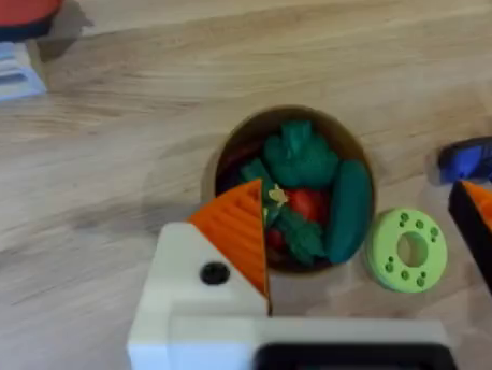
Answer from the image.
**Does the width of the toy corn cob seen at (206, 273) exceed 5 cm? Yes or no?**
not visible

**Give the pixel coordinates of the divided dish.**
not in frame

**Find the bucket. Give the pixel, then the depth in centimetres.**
(295, 144), 32 cm

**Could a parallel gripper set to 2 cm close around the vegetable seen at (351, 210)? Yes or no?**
no

